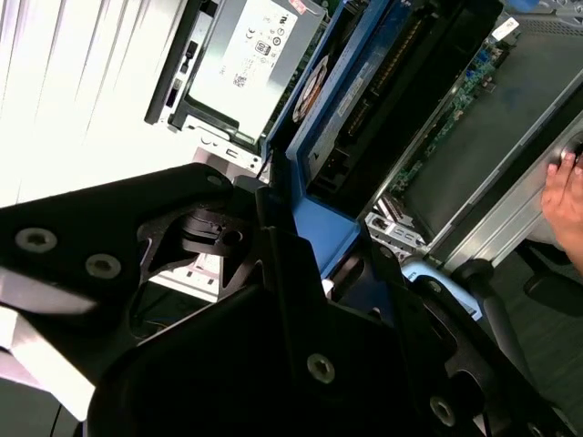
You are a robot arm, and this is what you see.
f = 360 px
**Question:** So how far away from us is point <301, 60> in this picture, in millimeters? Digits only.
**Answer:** 318

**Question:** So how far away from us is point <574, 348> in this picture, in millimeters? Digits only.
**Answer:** 2044

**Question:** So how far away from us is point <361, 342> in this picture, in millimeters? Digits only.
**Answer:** 81

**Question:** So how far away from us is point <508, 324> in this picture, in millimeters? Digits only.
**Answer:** 599

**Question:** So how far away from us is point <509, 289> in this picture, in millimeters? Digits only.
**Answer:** 1770

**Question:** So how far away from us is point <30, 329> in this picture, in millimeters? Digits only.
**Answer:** 62

